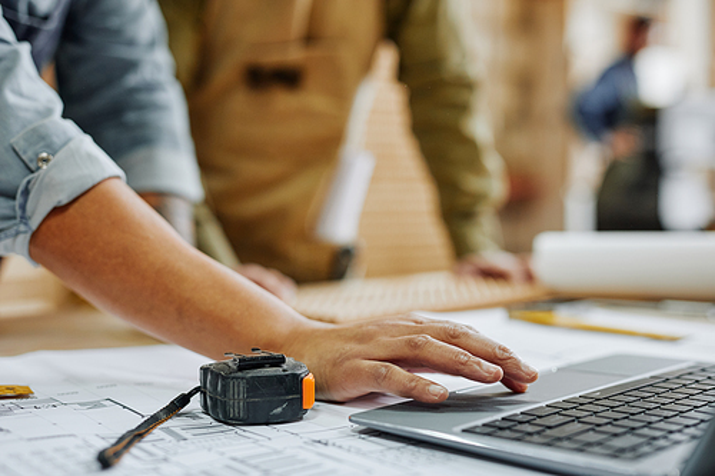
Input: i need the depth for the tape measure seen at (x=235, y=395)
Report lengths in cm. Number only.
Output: 59.1
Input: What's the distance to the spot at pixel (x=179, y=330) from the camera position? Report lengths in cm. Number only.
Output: 68.7
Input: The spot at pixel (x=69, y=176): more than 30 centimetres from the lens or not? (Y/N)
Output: Y
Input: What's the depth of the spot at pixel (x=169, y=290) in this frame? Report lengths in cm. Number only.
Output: 67.7
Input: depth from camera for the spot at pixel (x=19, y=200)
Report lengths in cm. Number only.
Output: 67.8
